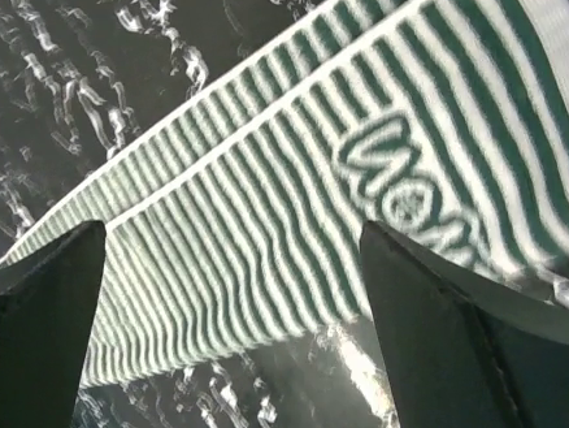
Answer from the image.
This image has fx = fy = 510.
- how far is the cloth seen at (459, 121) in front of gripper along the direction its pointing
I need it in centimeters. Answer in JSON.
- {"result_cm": 11.8}
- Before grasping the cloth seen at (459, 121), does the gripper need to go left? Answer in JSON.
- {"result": false}
